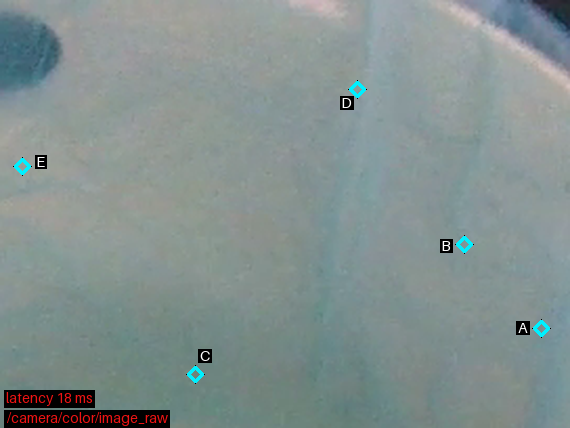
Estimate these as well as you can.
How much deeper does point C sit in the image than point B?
3.5in
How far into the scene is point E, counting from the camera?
8.8in
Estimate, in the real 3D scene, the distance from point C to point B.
5.1in
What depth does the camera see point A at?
8.0in
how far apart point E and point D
3.6in
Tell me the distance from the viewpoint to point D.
7.9in
